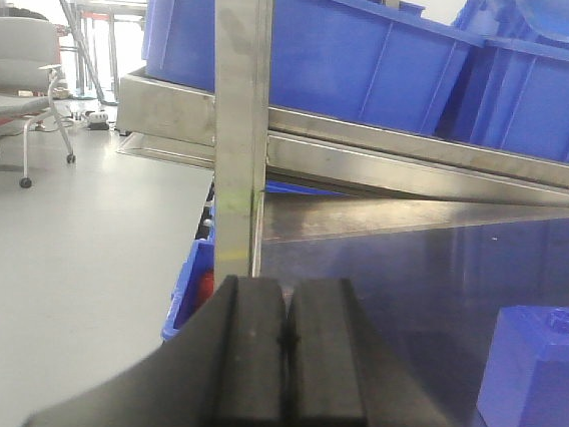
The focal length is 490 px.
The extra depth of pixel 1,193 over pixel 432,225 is 1731 millimetres.
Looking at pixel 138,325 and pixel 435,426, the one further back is pixel 138,325.
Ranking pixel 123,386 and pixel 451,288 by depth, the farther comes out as pixel 451,288.
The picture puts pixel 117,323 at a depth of 1448 millimetres.
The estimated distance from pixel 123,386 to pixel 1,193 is 2576 millimetres.
